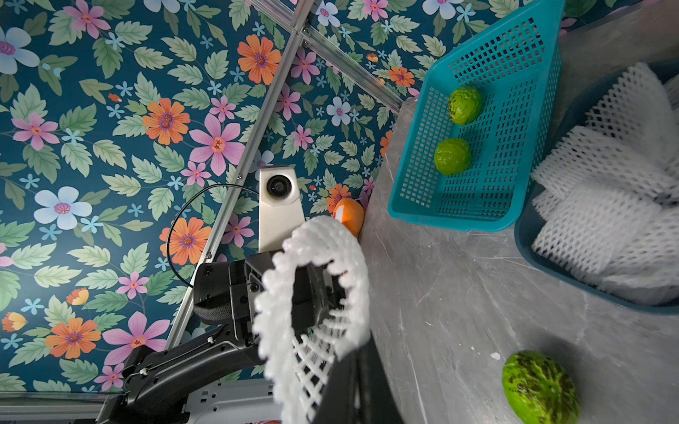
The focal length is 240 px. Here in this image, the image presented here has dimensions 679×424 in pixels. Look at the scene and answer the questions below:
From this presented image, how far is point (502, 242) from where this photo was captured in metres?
0.397

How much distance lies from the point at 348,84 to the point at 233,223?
0.552 m

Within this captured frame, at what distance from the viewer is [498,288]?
0.379 metres

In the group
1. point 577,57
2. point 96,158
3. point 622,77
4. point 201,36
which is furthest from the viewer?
point 201,36

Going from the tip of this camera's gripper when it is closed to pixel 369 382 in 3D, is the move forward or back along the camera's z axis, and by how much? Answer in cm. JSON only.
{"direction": "back", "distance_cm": 2.9}

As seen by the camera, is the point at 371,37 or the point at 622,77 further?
the point at 371,37

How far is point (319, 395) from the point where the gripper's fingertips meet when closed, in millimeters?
36

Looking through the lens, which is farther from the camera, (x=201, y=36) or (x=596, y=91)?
(x=201, y=36)

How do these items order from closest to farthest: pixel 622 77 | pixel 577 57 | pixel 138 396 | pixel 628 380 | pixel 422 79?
1. pixel 628 380
2. pixel 622 77
3. pixel 138 396
4. pixel 577 57
5. pixel 422 79

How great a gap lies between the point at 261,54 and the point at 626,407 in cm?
90.3

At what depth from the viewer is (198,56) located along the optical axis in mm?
596

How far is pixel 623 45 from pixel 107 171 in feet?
3.240

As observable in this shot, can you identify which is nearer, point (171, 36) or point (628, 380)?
point (628, 380)

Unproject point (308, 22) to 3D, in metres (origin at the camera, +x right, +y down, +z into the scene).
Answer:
(-0.118, -0.480, 0.662)

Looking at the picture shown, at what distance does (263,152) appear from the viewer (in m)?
0.702

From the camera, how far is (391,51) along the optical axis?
0.640m

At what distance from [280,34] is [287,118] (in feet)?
0.707

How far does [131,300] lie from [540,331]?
84.9 centimetres

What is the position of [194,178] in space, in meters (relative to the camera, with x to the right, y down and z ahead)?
(-0.412, -0.071, 0.624)

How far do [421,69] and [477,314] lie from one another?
0.590m

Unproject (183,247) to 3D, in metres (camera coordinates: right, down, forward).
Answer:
(-0.446, 0.102, 0.629)

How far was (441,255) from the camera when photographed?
490 mm

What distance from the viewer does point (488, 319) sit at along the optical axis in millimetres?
377

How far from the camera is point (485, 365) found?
1.180ft

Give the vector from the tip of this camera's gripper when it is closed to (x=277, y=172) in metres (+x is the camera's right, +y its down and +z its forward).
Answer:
(-0.066, -0.080, 0.118)

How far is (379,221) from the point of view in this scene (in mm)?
710

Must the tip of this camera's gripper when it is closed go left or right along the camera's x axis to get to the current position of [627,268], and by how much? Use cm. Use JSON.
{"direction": "right", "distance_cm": 28.3}
